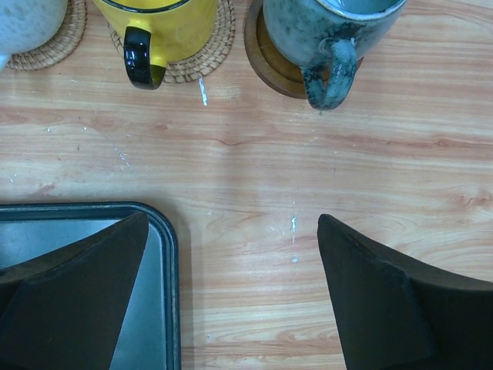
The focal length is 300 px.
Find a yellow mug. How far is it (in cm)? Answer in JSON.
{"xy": [162, 31], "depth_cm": 18.6}
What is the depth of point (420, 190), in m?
0.283
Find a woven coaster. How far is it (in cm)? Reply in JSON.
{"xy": [187, 69], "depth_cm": 25.5}
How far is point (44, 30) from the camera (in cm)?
21.0
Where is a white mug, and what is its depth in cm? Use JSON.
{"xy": [29, 22], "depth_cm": 19.6}
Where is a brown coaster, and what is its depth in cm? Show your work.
Position in the image: (274, 69)
Opposite edges: (247, 15), (291, 96)
Span in the image = sqrt((291 - 247)^2 + (96 - 15)^2) = 92 px
Physical span ≈ 7.9 cm
Depth = focal length * physical span / span in the image = 300 * 7.9 / 92 = 25.8 cm
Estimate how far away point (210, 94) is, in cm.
26.2
